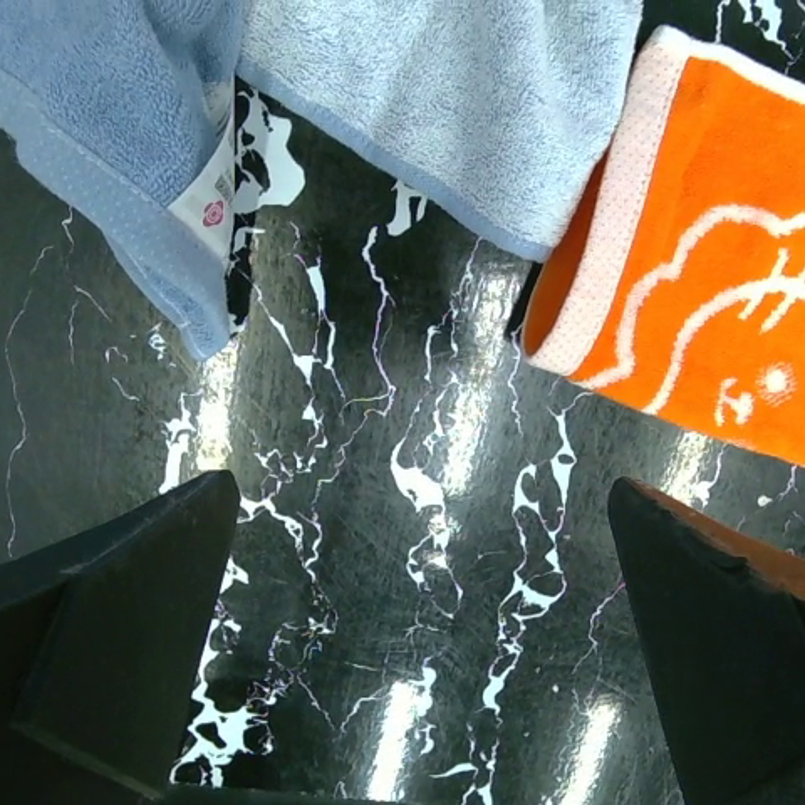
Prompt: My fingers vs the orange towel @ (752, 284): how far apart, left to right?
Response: 125 millimeters to the right

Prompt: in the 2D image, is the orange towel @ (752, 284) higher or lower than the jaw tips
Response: higher

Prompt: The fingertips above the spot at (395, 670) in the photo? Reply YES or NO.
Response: YES

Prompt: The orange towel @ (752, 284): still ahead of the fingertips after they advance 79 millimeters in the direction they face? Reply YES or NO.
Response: YES

